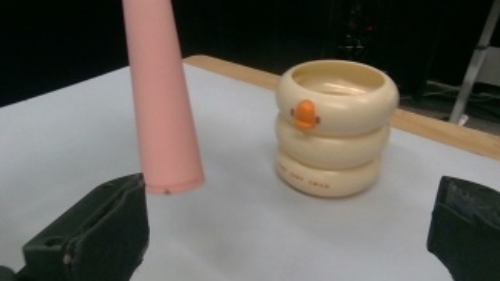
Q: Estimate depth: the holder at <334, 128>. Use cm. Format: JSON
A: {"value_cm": 25.8}
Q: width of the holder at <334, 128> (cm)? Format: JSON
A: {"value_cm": 9.7}
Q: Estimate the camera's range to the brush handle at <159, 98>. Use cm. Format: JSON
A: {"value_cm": 14.7}
